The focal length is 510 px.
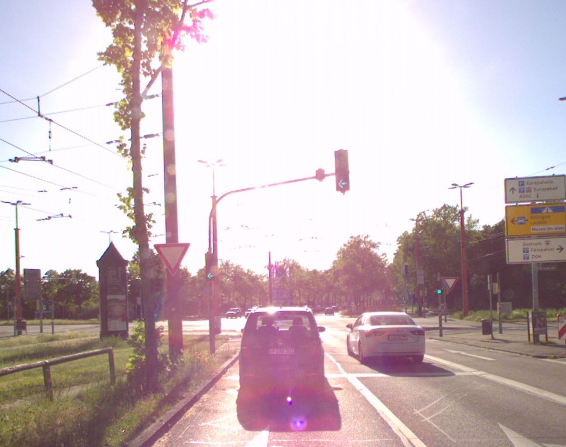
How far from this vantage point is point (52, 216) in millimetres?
19218

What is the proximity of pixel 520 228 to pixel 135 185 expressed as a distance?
15.4m

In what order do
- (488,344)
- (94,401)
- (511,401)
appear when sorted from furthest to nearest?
(488,344), (511,401), (94,401)

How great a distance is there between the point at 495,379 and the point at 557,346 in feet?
28.6

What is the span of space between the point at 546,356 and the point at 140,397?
12.2m

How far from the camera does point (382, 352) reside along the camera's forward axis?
42.9ft

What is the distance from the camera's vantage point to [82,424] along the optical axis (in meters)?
5.59

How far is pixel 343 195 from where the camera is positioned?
575 inches

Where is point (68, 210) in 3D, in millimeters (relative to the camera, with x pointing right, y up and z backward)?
(-8097, 407, -19153)

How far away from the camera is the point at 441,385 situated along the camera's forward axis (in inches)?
376

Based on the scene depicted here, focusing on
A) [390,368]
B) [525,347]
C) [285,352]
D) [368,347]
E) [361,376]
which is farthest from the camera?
[525,347]

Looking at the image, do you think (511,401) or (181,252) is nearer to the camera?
(511,401)

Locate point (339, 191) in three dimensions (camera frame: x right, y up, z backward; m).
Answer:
(1.55, 0.79, -14.39)

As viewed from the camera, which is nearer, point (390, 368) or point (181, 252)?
point (181, 252)

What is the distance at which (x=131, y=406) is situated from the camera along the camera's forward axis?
6.84 meters

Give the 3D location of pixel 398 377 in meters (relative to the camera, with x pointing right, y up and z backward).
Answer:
(2.51, -3.35, -10.73)

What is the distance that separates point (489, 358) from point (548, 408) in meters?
7.59

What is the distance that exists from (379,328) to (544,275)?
58.3 metres

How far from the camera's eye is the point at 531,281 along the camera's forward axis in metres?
67.2

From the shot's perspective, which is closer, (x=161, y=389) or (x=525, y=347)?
(x=161, y=389)

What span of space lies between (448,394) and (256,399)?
133 inches

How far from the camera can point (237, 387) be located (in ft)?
32.0

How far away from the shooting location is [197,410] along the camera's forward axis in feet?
24.5
